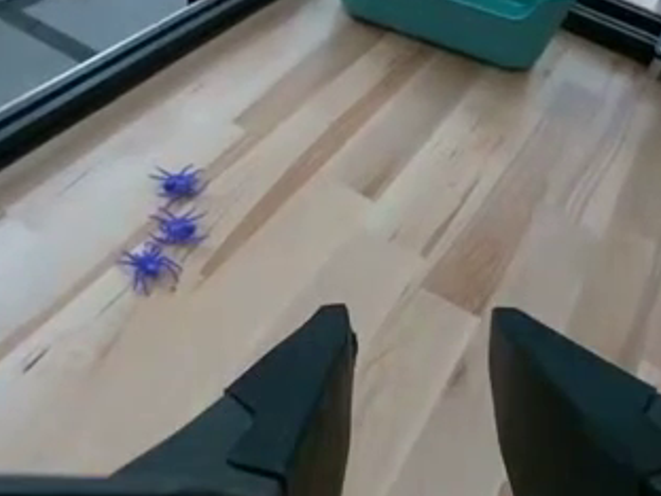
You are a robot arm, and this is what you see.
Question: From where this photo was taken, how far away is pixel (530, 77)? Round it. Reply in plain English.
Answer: Pixel (530, 77) has a depth from the camera of 0.57 m.

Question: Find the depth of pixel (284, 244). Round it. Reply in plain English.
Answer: From where the picture was taken, pixel (284, 244) is about 0.39 m away.

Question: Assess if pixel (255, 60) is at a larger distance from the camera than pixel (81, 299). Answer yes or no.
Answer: yes

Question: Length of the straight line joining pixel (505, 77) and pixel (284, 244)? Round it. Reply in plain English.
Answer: The estimated distance from pixel (284, 244) to pixel (505, 77) is 0.28 m.

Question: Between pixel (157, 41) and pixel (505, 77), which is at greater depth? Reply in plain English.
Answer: Of pixel (157, 41) and pixel (505, 77), the camera is farther from pixel (505, 77).

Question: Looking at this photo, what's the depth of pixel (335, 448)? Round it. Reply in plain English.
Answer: Pixel (335, 448) appears at a camera distance of 0.09 m.

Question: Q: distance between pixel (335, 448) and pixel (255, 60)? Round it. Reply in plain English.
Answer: Measured in 3D, the distance from pixel (335, 448) to pixel (255, 60) is 0.46 m.

